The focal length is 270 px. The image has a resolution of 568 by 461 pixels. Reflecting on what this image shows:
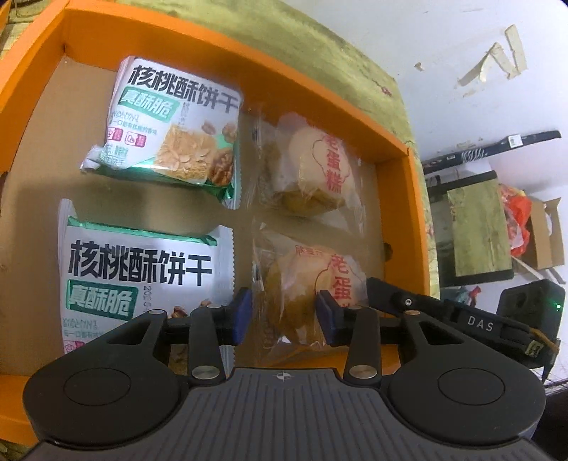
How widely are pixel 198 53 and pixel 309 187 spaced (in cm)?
12.7

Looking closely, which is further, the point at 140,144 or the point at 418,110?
the point at 418,110

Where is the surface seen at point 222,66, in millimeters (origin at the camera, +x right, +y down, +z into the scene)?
(-45, -121, 162)

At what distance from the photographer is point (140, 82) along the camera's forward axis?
121mm

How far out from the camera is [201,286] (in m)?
0.133

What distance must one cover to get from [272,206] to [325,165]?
0.051 m

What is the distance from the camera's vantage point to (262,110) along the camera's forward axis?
0.207 m

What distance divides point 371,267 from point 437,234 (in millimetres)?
741

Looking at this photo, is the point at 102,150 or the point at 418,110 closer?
the point at 102,150

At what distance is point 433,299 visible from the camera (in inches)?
6.49

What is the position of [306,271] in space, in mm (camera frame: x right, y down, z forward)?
(13, 23, 154)

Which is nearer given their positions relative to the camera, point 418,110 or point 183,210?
point 183,210

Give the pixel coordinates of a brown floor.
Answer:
[374,204]

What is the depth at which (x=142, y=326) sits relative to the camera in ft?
0.267

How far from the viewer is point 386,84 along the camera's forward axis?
0.433 metres

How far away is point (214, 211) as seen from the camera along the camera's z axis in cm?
17.8

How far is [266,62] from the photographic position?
0.166 metres

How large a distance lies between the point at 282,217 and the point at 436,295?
0.334m
